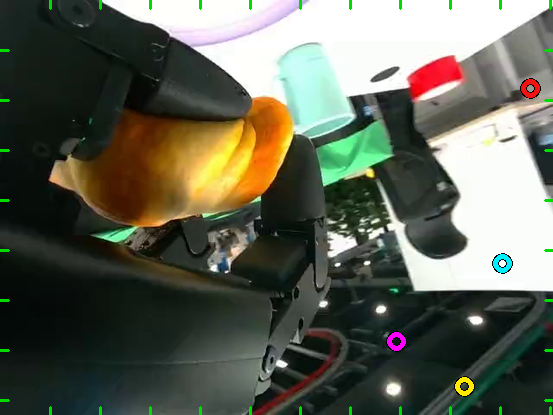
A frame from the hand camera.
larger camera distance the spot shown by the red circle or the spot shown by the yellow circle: the spot shown by the yellow circle
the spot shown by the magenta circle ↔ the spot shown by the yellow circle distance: 114cm
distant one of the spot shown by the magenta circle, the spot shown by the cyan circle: the spot shown by the magenta circle
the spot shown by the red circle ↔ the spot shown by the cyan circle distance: 102cm
